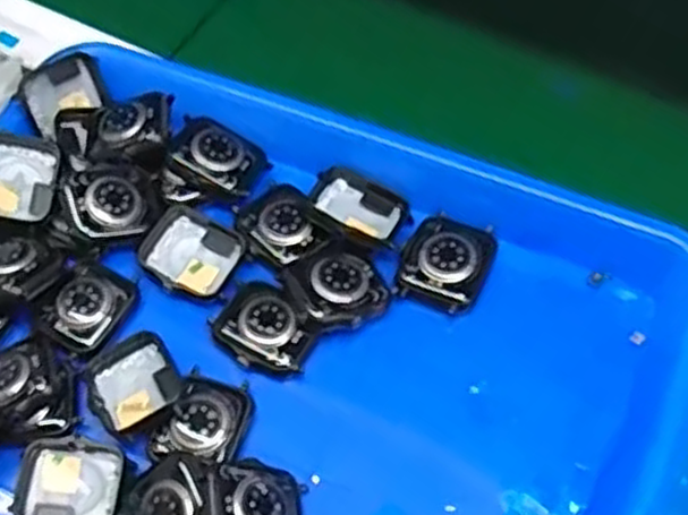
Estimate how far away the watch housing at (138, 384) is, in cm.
35.8
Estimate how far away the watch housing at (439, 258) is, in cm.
37.2
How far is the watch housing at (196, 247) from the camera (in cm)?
38.4
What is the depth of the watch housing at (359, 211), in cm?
38.7
